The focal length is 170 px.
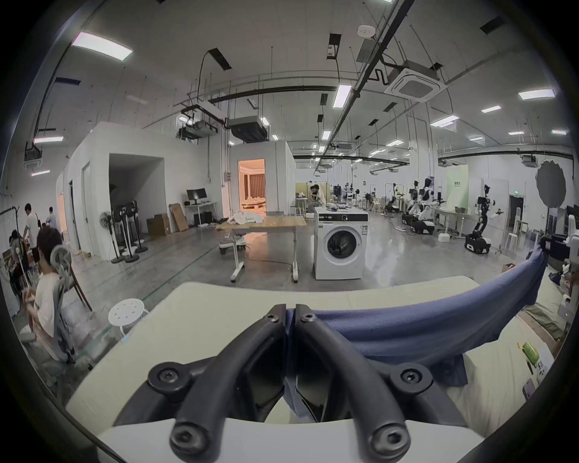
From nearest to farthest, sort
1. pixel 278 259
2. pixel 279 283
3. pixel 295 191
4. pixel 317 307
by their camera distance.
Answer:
pixel 317 307, pixel 279 283, pixel 278 259, pixel 295 191

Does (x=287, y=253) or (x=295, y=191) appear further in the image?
(x=295, y=191)

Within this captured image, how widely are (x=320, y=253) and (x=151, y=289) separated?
2.221m

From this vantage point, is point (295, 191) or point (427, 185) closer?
point (427, 185)

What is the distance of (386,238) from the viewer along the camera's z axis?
370.6cm

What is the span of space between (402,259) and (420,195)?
2915mm

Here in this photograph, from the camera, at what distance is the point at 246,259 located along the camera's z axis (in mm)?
2718

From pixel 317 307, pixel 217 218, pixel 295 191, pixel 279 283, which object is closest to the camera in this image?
pixel 317 307

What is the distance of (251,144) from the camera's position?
20.599 ft

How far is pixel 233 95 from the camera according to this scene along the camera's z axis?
3.298m

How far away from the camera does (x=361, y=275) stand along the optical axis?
1.986 meters

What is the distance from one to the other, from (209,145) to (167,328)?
685.2 cm

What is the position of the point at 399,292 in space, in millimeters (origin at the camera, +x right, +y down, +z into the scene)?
(612, 338, 790)

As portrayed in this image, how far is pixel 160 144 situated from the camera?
11.981 ft

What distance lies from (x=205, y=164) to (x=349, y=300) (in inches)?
268.61

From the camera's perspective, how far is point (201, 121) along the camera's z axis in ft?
14.249

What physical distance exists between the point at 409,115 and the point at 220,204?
8540mm

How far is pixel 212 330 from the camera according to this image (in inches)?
22.83

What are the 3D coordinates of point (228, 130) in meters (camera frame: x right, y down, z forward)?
(-2.528, -4.126, 5.918)

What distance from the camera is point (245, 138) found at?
18.732 ft

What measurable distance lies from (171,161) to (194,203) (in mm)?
1666

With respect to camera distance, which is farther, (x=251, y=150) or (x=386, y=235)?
(x=251, y=150)

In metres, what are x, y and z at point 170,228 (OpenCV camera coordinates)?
(-3.641, -0.106, 4.414)
